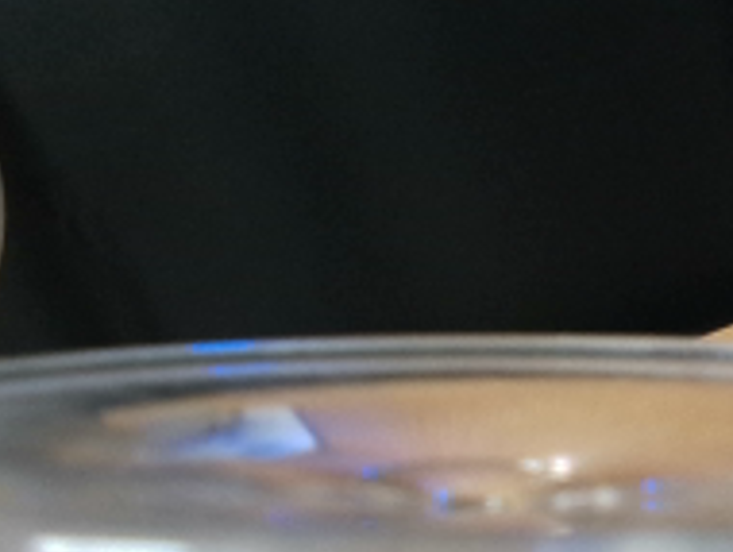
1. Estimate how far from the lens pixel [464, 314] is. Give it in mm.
744 mm
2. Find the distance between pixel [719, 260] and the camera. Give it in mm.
752 mm
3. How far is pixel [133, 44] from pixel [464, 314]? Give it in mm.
258 mm
